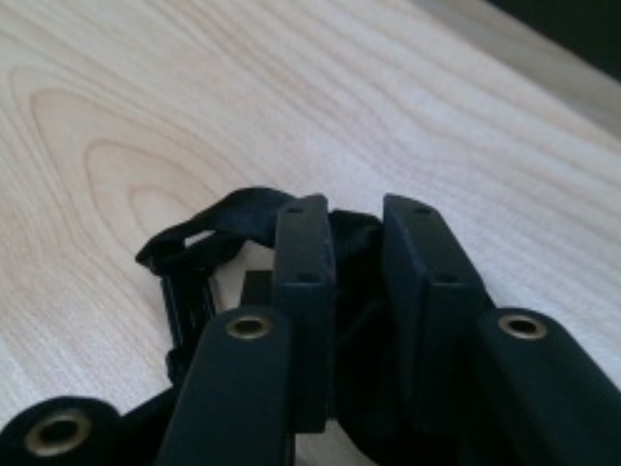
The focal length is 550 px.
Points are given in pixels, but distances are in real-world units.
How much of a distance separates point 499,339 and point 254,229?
4.9cm

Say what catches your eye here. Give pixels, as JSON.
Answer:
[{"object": "black strap", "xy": [204, 236]}]

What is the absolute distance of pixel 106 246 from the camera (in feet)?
0.44

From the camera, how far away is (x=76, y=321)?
12.7 centimetres

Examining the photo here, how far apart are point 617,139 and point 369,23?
0.07 metres

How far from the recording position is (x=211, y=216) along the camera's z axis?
0.10m

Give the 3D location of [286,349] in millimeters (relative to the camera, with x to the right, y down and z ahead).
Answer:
(-3, 14, 67)

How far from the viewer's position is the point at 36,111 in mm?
158

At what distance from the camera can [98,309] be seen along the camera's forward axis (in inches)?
5.05

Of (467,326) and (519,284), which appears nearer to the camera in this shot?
(467,326)

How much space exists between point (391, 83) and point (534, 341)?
9.5cm

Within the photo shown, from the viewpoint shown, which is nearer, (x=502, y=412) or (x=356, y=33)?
(x=502, y=412)

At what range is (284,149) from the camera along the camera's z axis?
0.464 ft

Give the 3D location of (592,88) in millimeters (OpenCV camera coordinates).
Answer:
(72, -37, 138)

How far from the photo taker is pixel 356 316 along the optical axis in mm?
98

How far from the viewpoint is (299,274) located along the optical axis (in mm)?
78

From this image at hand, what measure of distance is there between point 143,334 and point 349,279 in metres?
0.05

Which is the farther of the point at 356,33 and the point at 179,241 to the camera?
the point at 356,33
